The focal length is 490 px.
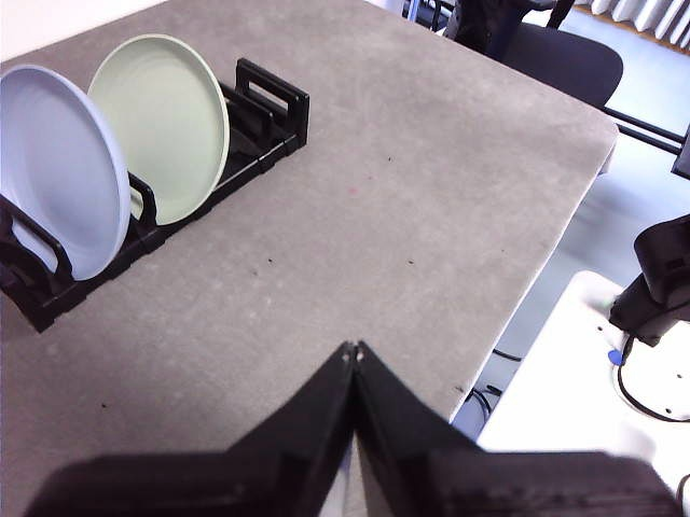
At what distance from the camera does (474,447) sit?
7.8cm

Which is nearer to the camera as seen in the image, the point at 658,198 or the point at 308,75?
the point at 308,75

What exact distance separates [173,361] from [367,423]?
0.408 metres

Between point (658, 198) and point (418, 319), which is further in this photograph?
point (658, 198)

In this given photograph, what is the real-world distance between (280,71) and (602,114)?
0.544 m

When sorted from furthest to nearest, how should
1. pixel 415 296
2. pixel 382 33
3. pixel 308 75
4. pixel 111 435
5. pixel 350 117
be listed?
pixel 382 33 > pixel 308 75 > pixel 350 117 > pixel 415 296 > pixel 111 435

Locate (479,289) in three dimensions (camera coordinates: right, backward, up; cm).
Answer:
(14.6, -56.7, -3.5)

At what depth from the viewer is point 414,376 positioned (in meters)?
0.489

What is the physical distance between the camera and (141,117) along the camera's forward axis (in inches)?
21.40

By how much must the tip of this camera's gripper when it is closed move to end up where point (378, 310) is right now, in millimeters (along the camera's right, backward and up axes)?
(28, -397, -29)

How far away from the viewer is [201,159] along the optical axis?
0.530m

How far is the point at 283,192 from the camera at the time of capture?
621 mm

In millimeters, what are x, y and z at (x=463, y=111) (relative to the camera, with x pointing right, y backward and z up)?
(176, -787, 237)

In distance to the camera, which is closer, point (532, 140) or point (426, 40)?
point (532, 140)

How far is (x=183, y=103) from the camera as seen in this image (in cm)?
52.9

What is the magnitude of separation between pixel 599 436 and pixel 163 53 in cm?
59.0

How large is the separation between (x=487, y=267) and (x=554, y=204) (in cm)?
16.8

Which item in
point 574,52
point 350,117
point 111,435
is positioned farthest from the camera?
point 574,52

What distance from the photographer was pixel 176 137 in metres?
0.539

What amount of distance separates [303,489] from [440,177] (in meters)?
0.643

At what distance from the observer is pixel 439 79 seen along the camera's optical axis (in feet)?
2.748

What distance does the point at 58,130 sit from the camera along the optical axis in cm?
45.9

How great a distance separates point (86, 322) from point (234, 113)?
332 mm

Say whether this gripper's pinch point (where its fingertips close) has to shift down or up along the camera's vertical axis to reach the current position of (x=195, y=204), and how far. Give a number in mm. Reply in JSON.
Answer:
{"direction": "up", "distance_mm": 86}

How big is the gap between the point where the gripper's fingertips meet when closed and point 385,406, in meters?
0.040

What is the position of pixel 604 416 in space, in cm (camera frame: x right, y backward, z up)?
(25.2, -49.5, -15.8)

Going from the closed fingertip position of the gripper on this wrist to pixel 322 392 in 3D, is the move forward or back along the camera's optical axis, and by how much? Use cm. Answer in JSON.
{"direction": "back", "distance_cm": 3.3}
